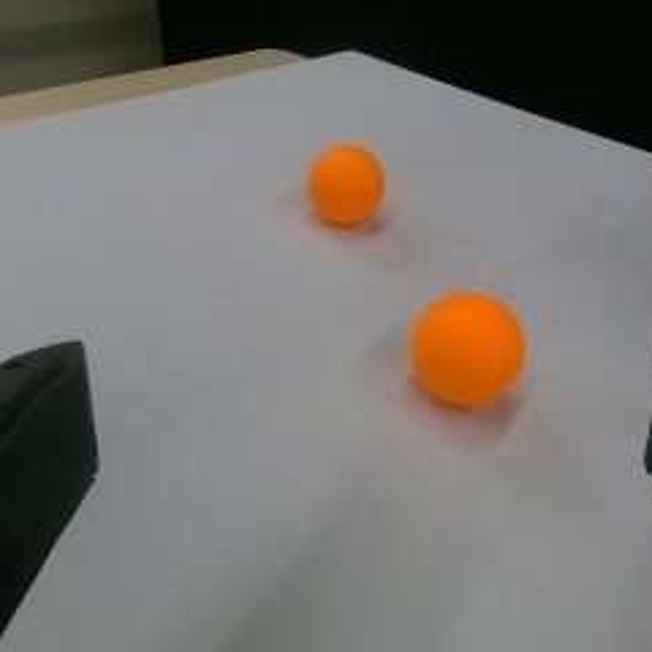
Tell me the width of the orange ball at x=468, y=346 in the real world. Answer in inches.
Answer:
1.5
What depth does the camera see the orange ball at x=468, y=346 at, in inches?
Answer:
7.6
